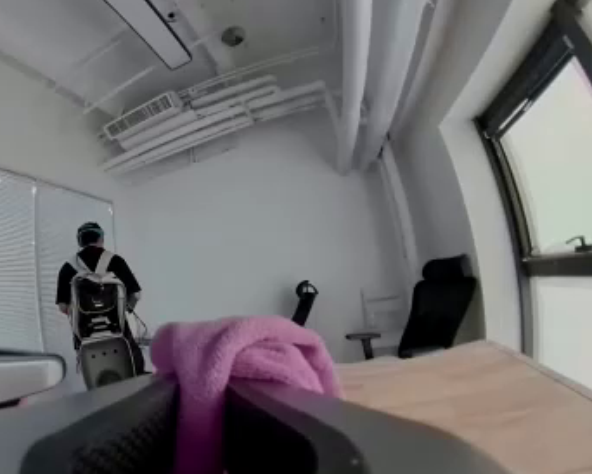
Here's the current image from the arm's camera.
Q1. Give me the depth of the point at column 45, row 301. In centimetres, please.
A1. 158.0

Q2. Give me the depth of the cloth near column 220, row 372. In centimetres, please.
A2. 9.0

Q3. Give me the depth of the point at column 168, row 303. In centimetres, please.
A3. 268.9

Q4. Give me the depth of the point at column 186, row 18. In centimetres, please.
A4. 168.0

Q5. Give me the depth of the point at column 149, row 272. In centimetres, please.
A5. 276.8

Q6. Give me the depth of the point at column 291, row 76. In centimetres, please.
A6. 261.3

